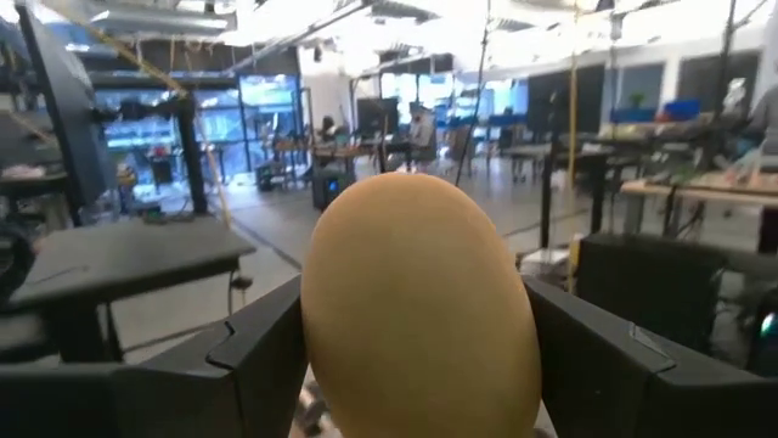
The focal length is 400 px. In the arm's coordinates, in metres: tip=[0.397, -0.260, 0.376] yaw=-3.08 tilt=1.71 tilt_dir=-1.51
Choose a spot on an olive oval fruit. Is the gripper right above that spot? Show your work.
Olive oval fruit: at (419, 304)
Going straight down, the gripper lands at: (423, 288)
Offset right in the image ≈ -0.003 m
Offset up in the image ≈ -0.028 m
Image right, in the arm's axes = (cos(yaw), sin(yaw)) = (cos(-3.08), sin(-3.08)) = (-0.998, -0.062)
Image up, in the arm's axes = (-sin(yaw), cos(yaw)) = (0.062, -0.998)
Move = offset right * image right + offset up * image up = -0.003 * (-0.998, -0.062) + (-0.028) * (0.062, -0.998) = (0.001, 0.028) m
Goal = tip + move = (0.397, -0.260) + (0.001, 0.028) = (0.398, -0.232) m
Length of the move = sqrt(0.001^2 + 0.028^2) = 0.028 m
Lined up (within 0.02 m)? 0.028 >= 0.02, so no
